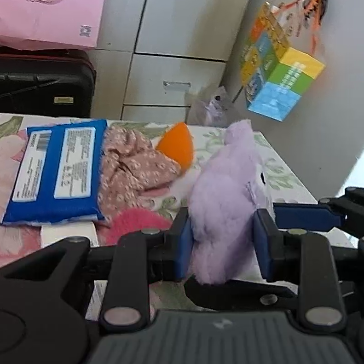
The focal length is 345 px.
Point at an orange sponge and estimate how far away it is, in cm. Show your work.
Position in the image: (176, 145)
Opposite edges: (165, 132), (194, 157)
Apparent size = √((194 − 165)² + (157 − 132)²) = 38 px
True size ≈ 3.8 cm
Distance = focal length × true size ÷ apparent size = 345 × 3.8 ÷ 38 = 34.5 cm
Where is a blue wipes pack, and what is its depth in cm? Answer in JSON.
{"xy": [58, 170], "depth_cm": 26.4}
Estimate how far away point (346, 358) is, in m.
0.048
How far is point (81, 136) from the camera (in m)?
0.303
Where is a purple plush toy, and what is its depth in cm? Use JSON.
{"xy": [223, 202], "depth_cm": 13.9}
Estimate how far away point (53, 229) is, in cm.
22.0
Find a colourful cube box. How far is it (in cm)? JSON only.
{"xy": [281, 78], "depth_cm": 77.9}
